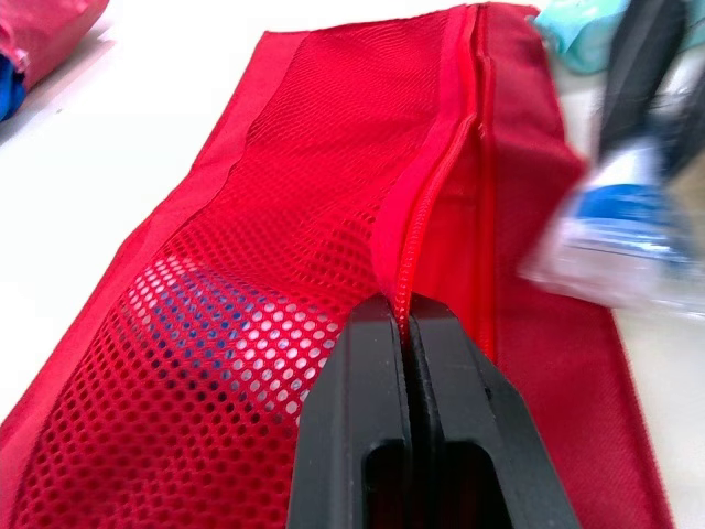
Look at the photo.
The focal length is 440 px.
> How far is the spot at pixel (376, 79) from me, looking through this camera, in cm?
I'd say 22.0 cm.
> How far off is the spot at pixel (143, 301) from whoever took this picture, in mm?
Around 122 mm.
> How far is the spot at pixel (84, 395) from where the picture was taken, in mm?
109 mm or so.
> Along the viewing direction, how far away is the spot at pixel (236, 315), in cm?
11.0 cm, roughly.
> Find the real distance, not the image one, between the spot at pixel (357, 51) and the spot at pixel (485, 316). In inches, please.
7.4 in
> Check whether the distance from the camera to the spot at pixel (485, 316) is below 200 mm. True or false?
true
